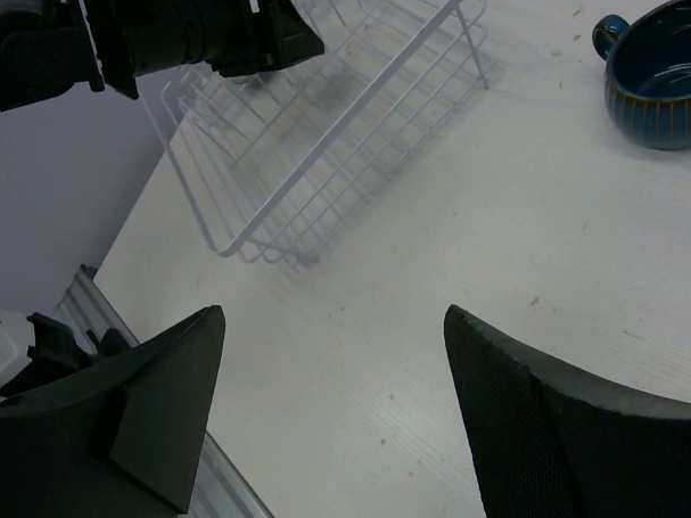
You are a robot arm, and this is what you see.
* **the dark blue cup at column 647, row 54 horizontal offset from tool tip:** 21.6 centimeters to the right
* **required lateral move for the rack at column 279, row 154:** Left
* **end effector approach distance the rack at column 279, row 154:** 36.9 centimeters
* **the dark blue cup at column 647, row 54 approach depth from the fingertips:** 21.8 centimeters
